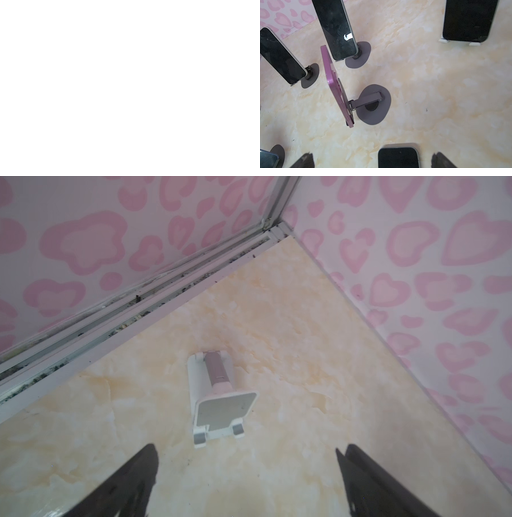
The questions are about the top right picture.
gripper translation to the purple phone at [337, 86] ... Left: 4.0 centimeters, up: 0.6 centimeters, forward: 9.0 centimeters.
